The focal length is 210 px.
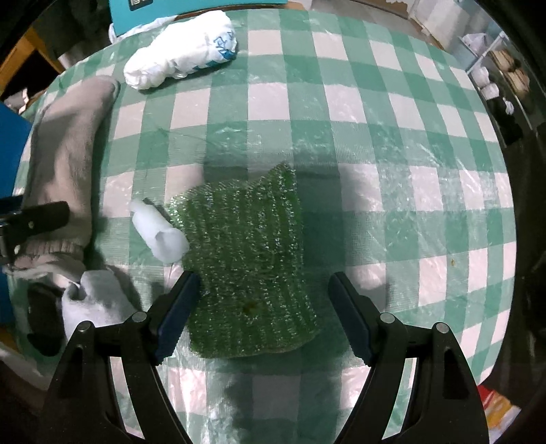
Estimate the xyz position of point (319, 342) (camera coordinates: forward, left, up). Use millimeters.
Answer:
(111, -34, -75)

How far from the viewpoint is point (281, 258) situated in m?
0.120

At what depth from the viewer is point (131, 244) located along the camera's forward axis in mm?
124

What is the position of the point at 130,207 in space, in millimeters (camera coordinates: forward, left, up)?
(127, 95, 10)

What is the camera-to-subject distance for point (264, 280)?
0.117 meters

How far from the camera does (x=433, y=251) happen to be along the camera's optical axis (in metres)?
0.113

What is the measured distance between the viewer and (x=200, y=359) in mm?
111

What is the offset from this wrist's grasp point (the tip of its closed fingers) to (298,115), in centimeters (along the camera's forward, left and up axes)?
(0.4, -2.2, 11.0)

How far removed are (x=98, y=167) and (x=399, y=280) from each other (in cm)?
24.3

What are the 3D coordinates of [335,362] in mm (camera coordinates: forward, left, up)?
(108, -46, -91)

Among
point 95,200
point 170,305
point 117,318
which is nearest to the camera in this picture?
point 170,305

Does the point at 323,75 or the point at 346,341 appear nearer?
the point at 346,341

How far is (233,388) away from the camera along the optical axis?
107mm

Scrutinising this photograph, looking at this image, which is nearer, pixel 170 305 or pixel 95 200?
pixel 170 305

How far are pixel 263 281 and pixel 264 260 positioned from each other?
0.041 feet

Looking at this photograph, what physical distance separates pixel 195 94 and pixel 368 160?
137 millimetres

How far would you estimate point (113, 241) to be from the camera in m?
0.124

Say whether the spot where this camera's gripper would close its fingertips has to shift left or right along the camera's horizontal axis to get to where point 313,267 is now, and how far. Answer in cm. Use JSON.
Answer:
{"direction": "right", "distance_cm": 2.8}

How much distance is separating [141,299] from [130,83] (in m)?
0.164

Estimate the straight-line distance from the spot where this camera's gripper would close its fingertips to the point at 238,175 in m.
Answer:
0.068

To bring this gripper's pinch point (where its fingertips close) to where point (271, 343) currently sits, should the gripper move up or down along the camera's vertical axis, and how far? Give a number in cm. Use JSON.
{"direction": "down", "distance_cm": 3.6}

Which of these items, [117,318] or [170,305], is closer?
[170,305]

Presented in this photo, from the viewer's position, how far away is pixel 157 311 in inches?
2.93

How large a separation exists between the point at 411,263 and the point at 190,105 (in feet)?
0.640

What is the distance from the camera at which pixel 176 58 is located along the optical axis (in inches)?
4.35

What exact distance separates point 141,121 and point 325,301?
18.9 centimetres

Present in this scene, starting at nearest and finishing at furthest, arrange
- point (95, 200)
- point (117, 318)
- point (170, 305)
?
point (170, 305) → point (117, 318) → point (95, 200)
